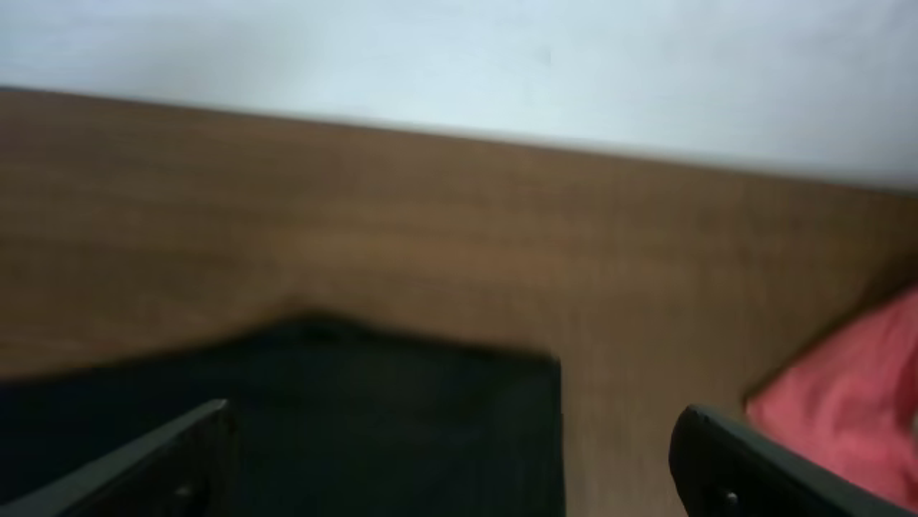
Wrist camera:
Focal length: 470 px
(1) How far apart are the jaw tips and the dark cloth located at (399, 424) in cm?
Solution: About 25.0 cm
(2) Relative to my gripper, is the red cloth located at (836, 410) on the left or the right?
Solution: Right
(3) Tool tip moves 30 cm along its heading. Still short of the red cloth located at (836, 410) afterwards?
Solution: No
